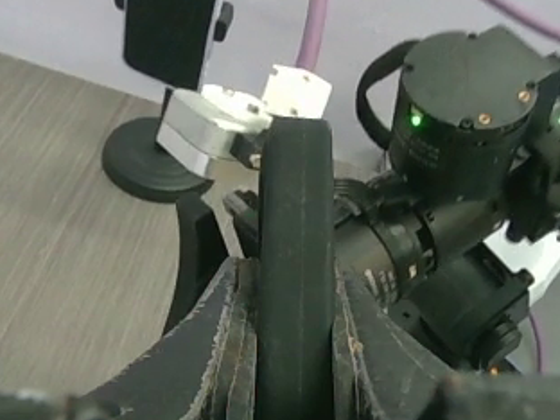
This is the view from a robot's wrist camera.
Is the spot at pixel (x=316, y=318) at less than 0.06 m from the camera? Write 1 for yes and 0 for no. 0
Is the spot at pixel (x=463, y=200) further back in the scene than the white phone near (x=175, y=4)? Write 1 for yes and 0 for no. 0
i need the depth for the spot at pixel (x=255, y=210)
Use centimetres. roughly 30.6 cm
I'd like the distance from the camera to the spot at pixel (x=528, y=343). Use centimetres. roughly 66.3 cm
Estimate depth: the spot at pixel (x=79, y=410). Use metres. roughly 0.035 m
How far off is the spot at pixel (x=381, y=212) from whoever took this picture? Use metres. roughly 0.324 m
